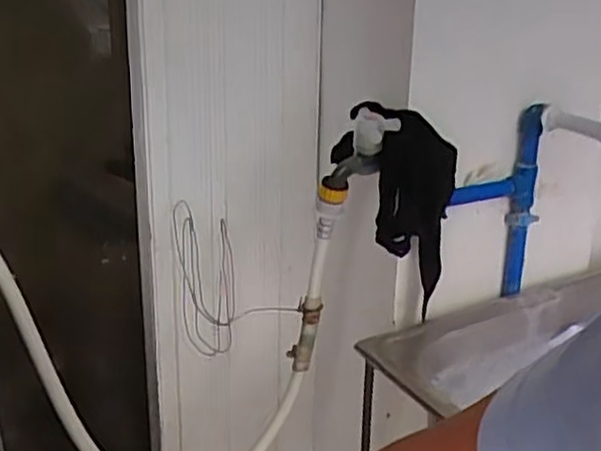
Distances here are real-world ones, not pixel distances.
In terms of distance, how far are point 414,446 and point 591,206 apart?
0.768 metres

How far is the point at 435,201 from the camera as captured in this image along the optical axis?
2.722ft

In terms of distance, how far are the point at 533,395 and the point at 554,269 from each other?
0.774 meters

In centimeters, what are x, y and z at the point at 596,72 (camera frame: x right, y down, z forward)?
(45.0, -23.3, 111.0)

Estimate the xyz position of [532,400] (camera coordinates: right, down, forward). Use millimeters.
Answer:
(88, 66, 275)

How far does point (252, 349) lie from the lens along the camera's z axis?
90.6 cm

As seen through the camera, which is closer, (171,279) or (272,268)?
(171,279)

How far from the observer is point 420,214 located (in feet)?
2.712

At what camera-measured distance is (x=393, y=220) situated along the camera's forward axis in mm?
821

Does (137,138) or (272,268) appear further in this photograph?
(272,268)

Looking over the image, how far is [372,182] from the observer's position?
2.666 ft

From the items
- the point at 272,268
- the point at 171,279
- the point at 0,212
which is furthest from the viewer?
the point at 0,212

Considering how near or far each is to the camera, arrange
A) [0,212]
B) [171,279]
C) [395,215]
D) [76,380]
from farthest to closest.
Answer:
1. [76,380]
2. [0,212]
3. [171,279]
4. [395,215]

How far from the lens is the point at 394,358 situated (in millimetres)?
841

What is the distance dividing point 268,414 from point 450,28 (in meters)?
0.554

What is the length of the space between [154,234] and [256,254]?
0.148 m

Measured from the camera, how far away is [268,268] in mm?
1042

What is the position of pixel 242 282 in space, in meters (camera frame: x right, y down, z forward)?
(-0.084, 0.082, 1.049)

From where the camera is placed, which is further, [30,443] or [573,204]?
[30,443]

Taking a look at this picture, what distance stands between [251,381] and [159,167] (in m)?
0.301

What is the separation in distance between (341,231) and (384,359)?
0.151 m

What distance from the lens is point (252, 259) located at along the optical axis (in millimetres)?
1021

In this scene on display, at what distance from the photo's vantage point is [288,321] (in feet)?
2.879
